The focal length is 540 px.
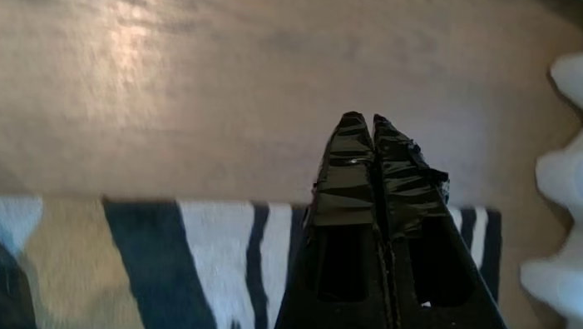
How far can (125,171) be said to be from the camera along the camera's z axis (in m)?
0.68

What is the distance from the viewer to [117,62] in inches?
26.54

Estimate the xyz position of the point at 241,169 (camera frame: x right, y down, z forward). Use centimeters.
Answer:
(-6.5, 0.7, 71.7)

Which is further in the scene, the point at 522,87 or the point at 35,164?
the point at 522,87

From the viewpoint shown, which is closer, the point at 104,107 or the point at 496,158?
the point at 104,107

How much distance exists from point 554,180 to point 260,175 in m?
0.47

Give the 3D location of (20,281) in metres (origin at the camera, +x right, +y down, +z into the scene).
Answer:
(-0.318, 0.138, 0.643)

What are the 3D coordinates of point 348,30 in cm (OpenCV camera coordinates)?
(8.2, -19.1, 75.9)

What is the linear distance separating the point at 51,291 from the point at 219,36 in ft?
1.24

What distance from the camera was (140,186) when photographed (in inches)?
26.87

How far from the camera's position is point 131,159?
0.68 meters

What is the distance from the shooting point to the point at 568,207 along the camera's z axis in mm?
843

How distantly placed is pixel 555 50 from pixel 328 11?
15.92 inches

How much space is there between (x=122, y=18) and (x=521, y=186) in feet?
2.10

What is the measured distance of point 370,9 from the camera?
2.523 feet

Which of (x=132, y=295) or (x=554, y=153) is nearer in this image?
(x=132, y=295)

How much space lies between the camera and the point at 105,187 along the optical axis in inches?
26.40

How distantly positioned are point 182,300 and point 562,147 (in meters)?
0.65

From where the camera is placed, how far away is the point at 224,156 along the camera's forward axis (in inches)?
27.98

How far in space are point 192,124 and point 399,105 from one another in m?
0.30

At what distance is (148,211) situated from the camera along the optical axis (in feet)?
2.24
